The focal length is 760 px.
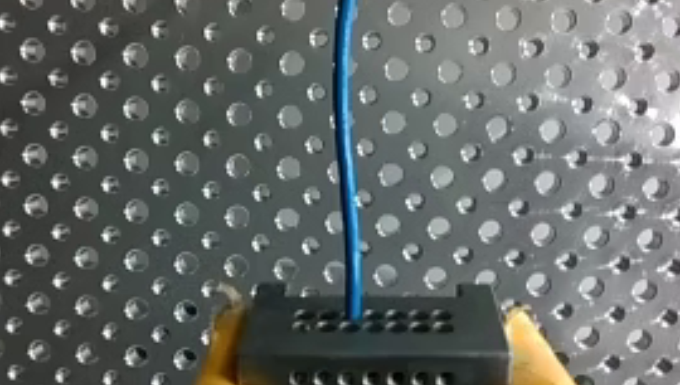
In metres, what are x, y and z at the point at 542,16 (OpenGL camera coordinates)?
(0.075, 0.065, -0.283)

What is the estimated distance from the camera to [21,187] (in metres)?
0.305

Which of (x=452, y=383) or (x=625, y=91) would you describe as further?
(x=625, y=91)

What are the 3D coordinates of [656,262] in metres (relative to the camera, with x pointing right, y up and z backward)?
(0.122, -0.027, -0.289)

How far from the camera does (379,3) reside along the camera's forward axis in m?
0.286

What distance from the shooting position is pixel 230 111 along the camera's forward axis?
295 mm

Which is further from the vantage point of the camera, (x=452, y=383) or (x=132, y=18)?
(x=132, y=18)

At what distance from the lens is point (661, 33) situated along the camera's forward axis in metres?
0.280

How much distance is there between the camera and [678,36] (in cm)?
28.0

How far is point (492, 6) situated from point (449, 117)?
0.141ft

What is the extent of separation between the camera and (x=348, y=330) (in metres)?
0.119

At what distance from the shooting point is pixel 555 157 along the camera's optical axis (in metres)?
0.288

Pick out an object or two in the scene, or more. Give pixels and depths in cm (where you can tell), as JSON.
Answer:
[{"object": "blue cable", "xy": [348, 139]}, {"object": "grey connector block", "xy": [374, 348], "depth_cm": 11.2}]

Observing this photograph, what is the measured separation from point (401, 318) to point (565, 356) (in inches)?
7.84

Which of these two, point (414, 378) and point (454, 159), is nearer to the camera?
point (414, 378)

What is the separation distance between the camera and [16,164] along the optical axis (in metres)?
0.304

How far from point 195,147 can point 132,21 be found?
52 millimetres

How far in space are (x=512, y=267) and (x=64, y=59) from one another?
191mm
